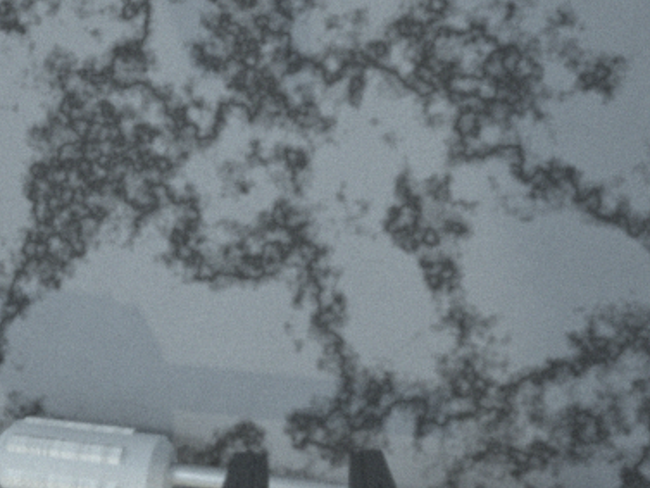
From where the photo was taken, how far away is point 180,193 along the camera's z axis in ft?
0.611

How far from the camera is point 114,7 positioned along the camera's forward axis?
188 mm

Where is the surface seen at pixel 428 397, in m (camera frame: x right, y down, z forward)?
(0.026, 0.038, 0.179)

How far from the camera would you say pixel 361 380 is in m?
0.181

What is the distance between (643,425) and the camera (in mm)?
174

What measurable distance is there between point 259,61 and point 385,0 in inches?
1.38

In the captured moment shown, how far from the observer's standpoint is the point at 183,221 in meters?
0.186

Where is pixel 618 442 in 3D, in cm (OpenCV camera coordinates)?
(7.0, 4.7, 17.5)

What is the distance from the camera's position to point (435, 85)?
0.588ft

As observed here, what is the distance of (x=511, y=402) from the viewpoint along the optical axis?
0.582 feet

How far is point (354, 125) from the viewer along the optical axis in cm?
18.1

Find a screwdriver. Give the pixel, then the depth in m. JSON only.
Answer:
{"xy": [147, 469], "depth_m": 0.169}
